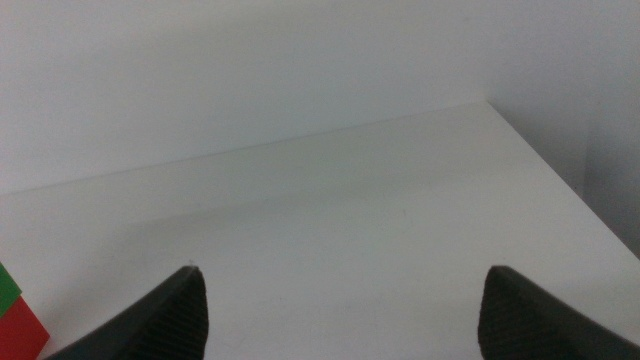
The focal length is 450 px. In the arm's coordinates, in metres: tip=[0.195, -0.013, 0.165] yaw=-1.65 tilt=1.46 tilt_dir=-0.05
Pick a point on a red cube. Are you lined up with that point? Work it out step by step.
Red cube: pixel (20, 330)
Going straight down, the gripper lands: below the image
Error right in the image ≈ -0.268 m
Error up in the image ≈ 0.164 m
Image right, in the arm's axes = (cos(yaw), sin(yaw)) = (cos(-1.65), sin(-1.65)) = (-0.079, -0.997)
Image up, in the arm's axes = (-sin(yaw), cos(yaw)) = (0.997, -0.079)
Move = error right × image right + error up × image up = -0.268 × (-0.079, -0.997) + 0.164 × (0.997, -0.079) = (0.185, 0.254) m
Goal = tip + move = (0.195, -0.013) + (0.185, 0.254) = (0.380, 0.241) m
Distance to move = √(0.185² + 0.254²) = 0.314 m
Lined up (within 0.02 m)? 0.314 ≥ 0.02, so no
